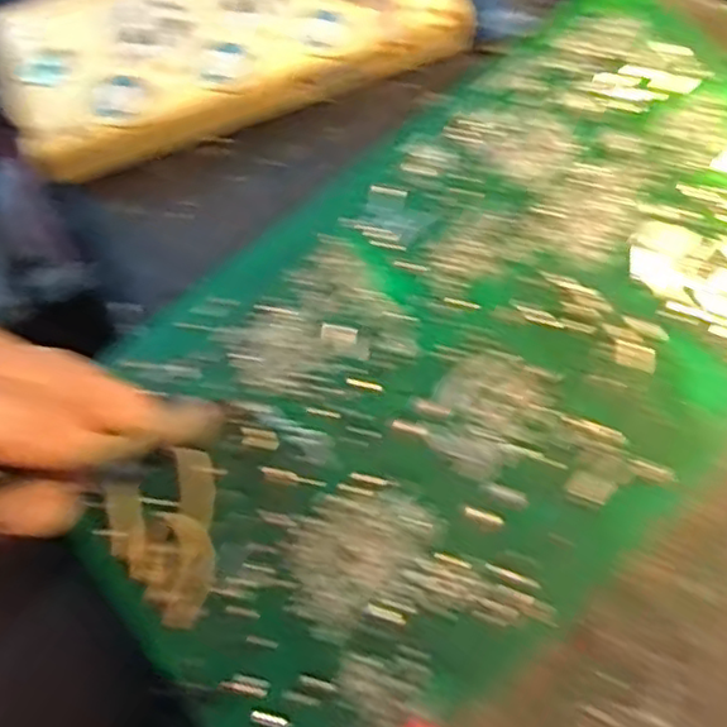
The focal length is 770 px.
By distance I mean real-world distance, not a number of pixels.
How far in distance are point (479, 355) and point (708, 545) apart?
110 mm

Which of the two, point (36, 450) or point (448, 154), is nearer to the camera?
point (36, 450)

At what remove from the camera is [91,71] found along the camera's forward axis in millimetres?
291

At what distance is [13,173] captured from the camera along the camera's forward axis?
1.238 feet

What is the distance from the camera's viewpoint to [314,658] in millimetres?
244

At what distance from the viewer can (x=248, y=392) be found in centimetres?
25.9

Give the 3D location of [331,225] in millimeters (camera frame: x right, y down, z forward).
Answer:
(-11, -49, 269)

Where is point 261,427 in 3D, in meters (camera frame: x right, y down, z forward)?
(-0.033, 0.020, 0.257)

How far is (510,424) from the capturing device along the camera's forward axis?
0.821ft

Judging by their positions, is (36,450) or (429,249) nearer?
(36,450)

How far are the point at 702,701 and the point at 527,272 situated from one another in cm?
15.1

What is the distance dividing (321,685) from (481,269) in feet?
0.448

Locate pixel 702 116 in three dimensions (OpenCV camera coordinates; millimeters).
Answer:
(123, -89, 260)

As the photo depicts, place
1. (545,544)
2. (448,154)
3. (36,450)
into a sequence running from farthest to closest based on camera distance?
1. (448,154)
2. (545,544)
3. (36,450)

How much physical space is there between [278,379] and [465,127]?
0.113 metres

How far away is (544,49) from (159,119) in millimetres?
148

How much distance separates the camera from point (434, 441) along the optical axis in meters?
0.253

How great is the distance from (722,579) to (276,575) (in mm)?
155

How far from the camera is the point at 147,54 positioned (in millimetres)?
290

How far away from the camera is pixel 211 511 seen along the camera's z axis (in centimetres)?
25.0

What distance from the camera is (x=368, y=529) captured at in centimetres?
25.0

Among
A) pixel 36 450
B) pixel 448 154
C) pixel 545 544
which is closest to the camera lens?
pixel 36 450
